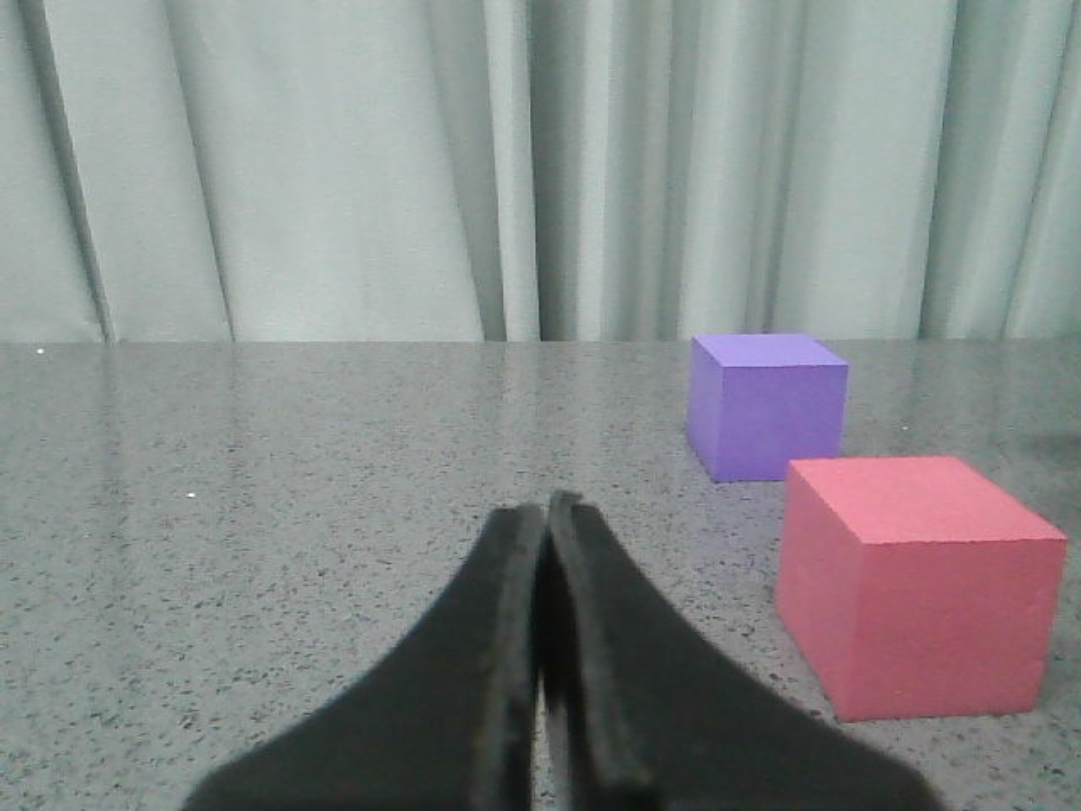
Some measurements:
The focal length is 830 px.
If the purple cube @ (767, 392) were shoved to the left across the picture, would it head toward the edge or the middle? The middle.
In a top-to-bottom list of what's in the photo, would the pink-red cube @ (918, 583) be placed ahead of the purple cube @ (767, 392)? No.
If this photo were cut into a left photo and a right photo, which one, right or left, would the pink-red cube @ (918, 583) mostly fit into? Right.
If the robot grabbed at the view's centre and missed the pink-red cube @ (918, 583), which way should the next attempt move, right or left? Right.
